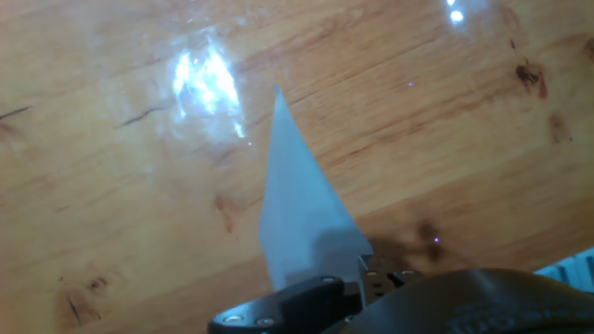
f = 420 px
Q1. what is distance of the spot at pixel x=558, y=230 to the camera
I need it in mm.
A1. 593

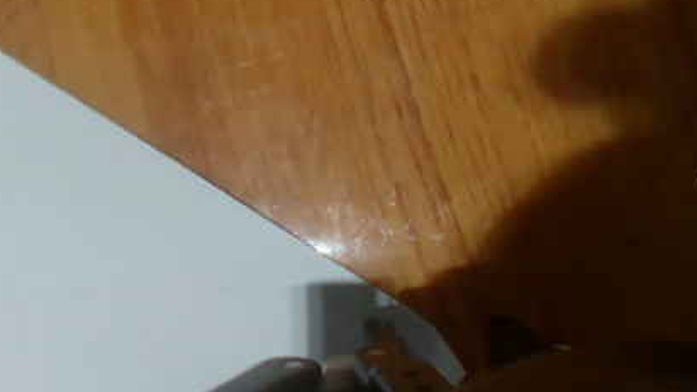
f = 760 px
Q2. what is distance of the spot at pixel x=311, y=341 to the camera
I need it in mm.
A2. 226

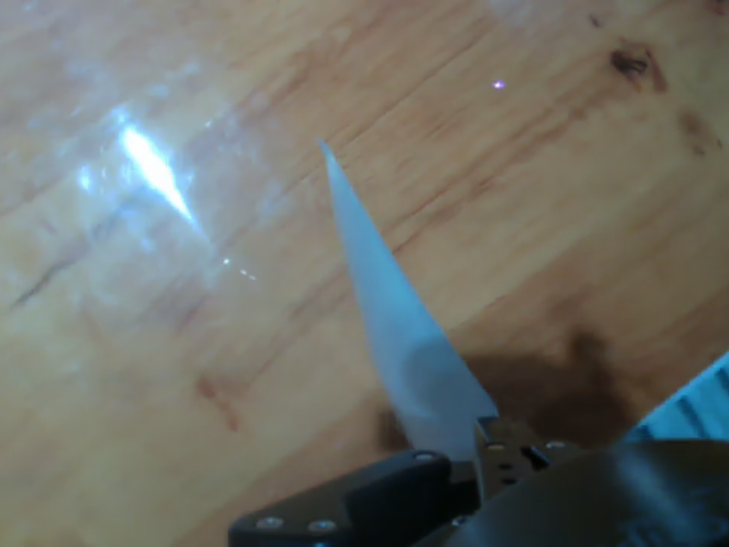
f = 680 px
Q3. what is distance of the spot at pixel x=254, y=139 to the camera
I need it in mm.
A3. 547

